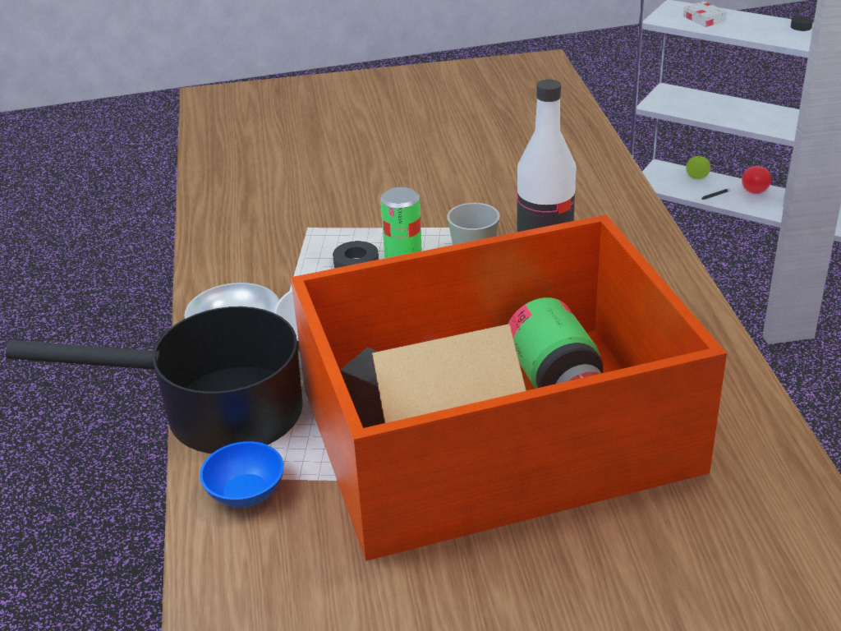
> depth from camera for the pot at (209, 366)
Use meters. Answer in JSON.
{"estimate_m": 1.48}
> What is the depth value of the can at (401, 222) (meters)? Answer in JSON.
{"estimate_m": 1.57}
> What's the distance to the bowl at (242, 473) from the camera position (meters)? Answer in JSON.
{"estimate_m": 1.33}
